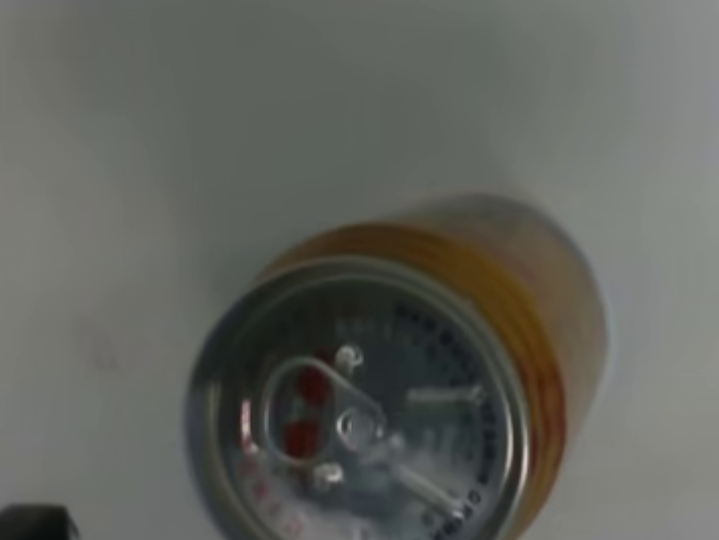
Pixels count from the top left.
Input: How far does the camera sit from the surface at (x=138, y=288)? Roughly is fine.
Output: It's 0.31 meters away.
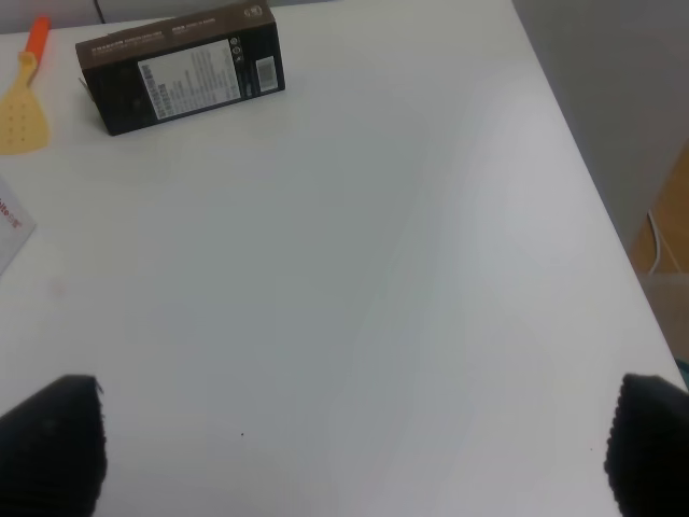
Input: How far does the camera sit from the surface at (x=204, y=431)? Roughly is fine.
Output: It's 0.39 meters away.
